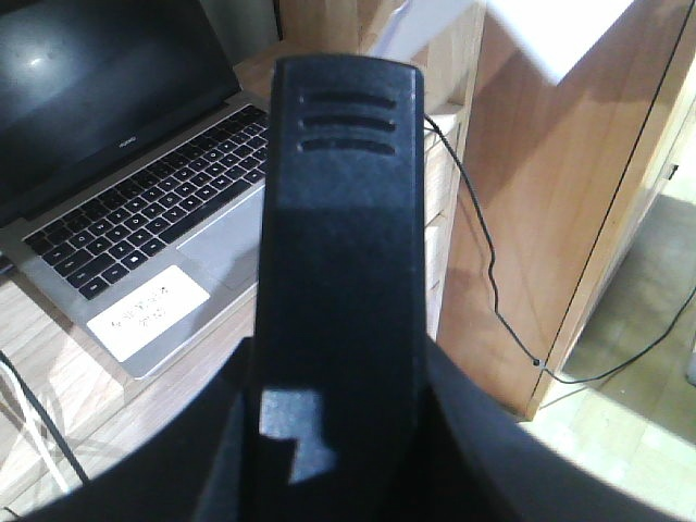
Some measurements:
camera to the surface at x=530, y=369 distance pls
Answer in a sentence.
The estimated depth of the surface at x=530, y=369 from the camera is 42.9 inches.
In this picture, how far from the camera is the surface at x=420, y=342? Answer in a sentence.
The surface at x=420, y=342 is at a depth of 3.7 inches.
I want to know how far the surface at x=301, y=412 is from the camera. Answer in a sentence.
Looking through the camera, the surface at x=301, y=412 is about 3.3 inches away.
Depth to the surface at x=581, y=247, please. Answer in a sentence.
In camera coordinates, the surface at x=581, y=247 has a depth of 32.1 inches.
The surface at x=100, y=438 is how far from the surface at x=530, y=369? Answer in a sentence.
The straight-line distance between the surface at x=530, y=369 and the surface at x=100, y=438 is 35.5 inches.
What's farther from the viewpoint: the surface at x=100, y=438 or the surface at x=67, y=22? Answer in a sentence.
Ranking the surface at x=100, y=438 and the surface at x=67, y=22 by depth, the farther comes out as the surface at x=67, y=22.
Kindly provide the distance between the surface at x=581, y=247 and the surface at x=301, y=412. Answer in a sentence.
Measured in 3D, the distance from the surface at x=581, y=247 to the surface at x=301, y=412 is 32.5 inches.
